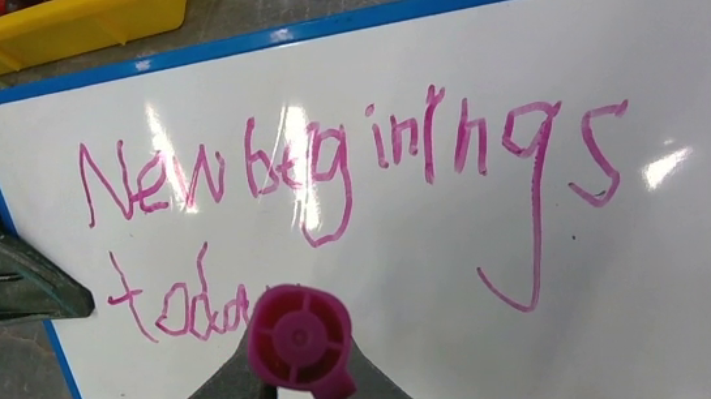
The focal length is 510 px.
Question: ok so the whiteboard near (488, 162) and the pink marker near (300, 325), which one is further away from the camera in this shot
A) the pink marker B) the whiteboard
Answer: B

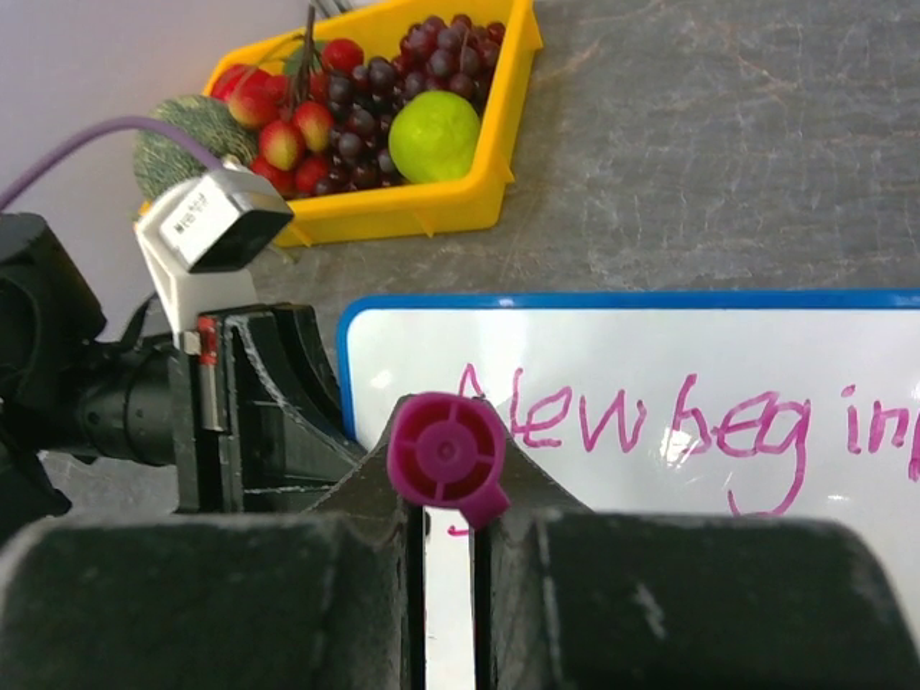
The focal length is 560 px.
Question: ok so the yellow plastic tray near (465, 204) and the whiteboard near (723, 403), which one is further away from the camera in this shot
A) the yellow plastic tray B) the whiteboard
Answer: A

